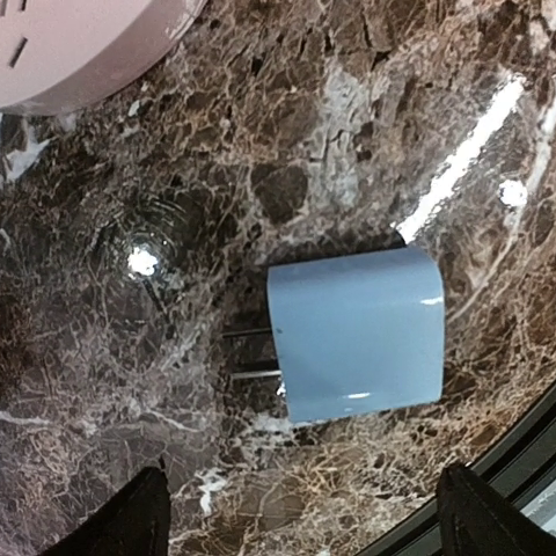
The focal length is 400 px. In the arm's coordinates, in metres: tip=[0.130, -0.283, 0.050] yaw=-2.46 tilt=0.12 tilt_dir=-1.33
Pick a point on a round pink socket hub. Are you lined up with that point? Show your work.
Round pink socket hub: pixel (20, 57)
Going straight down, the gripper lands at: (301, 403)
Offset right in the image: about -0.063 m
Offset up in the image: about 0.109 m
Image right, in the arm's axes = (cos(yaw), sin(yaw)) = (cos(-2.46), sin(-2.46)) = (-0.777, -0.630)
Image up, in the arm's axes = (-sin(yaw), cos(yaw)) = (0.630, -0.777)
Move = offset right * image right + offset up * image up = -0.063 * (-0.777, -0.630) + 0.109 * (0.630, -0.777) = (0.118, -0.045) m
New position = tip + move = (0.130, -0.283) + (0.118, -0.045) = (0.248, -0.328) m
Length of the move = sqrt(0.118^2 + (-0.045)^2) = 0.126 m
Lined up (within 0.02 m)? 0.126 >= 0.02, so no
